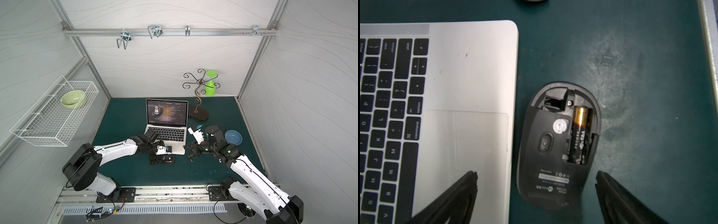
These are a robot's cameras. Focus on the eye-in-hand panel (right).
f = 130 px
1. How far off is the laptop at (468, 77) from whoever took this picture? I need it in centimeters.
In camera coordinates, the laptop at (468, 77) has a depth of 12.4cm.
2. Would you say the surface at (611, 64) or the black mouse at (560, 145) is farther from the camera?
As for the surface at (611, 64) and the black mouse at (560, 145), the farther away is the surface at (611, 64).
